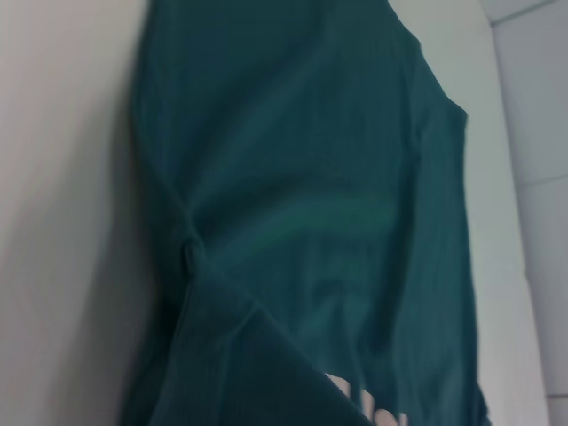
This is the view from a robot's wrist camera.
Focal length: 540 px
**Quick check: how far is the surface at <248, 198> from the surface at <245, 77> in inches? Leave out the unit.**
3.3

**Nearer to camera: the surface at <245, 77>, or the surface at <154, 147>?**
surface at <154, 147>

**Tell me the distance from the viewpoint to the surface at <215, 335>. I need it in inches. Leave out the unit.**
8.9

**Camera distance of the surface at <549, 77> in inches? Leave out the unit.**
41.4

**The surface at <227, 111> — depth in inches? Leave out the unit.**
12.6

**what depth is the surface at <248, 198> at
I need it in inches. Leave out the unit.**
12.7

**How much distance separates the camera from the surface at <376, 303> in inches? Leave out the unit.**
17.2

